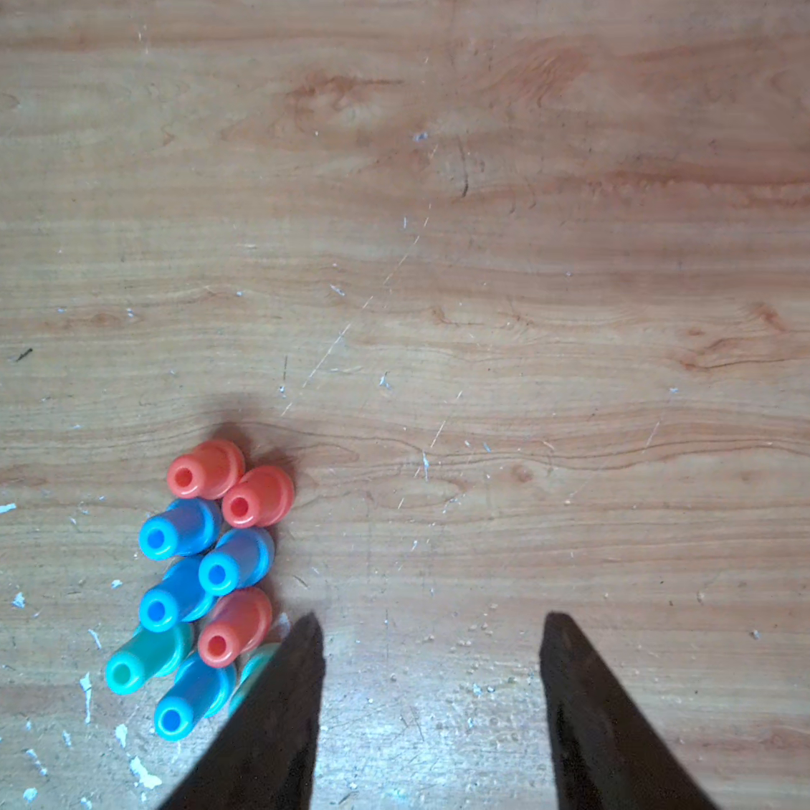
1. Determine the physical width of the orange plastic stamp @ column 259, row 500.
about 3.2 cm
